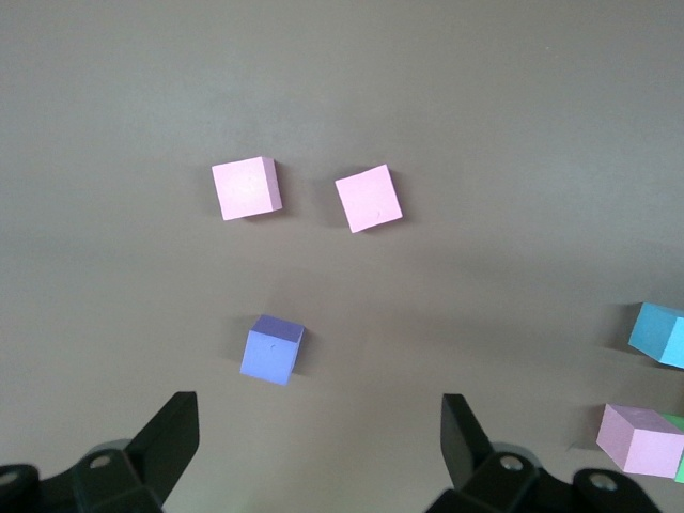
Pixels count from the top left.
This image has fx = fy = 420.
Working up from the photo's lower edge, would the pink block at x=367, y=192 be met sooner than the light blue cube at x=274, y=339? No
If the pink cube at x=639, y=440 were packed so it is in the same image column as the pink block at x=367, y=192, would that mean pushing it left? Yes
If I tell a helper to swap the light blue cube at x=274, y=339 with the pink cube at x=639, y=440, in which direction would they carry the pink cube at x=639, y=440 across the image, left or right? Left
